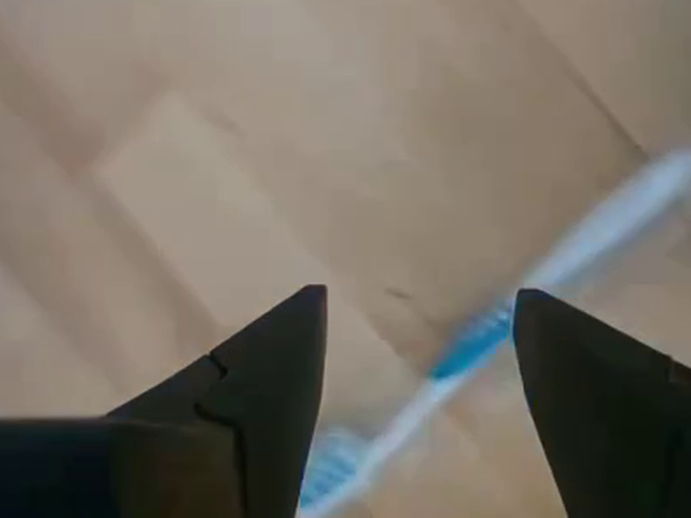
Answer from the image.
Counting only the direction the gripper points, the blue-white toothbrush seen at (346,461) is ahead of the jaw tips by 4.5 cm.
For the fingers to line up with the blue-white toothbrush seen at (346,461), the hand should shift 2.1 cm to the left.
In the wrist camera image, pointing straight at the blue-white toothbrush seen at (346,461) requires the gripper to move down.
